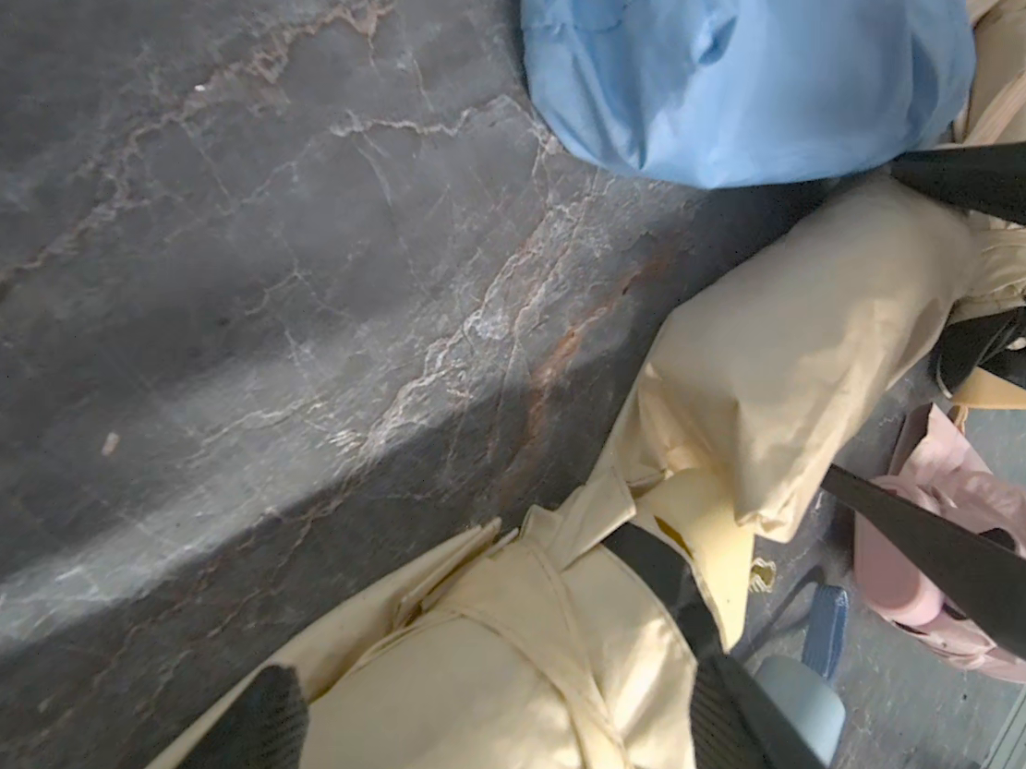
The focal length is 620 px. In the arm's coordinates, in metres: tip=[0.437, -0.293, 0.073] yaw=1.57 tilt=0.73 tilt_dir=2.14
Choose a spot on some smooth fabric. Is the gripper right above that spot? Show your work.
Smooth fabric: at (750, 43)
Spot straight below the gripper: (345, 573)
Offset right in the picture ≈ 0.065 m
Offset up in the picture ≈ 0.105 m
Picture right, in the arm's axes = (cos(yaw), sin(yaw)) = (cos(1.57), sin(1.57)) = (0.001, 1.000)
Picture up, in the arm's axes = (-sin(yaw), cos(yaw)) = (-1.000, 0.001)
Move = offset right × picture right + offset up × picture up = 0.065 × (0.001, 1.000) + 0.105 × (-1.000, 0.001) = (-0.105, 0.065) m
Goal = tip + move = (0.437, -0.293) + (-0.105, 0.065) = (0.332, -0.228) m
Distance to move = √((-0.105)² + 0.065²) = 0.123 m
Lined up (within 0.02 m)? 0.123 ≥ 0.02, so no
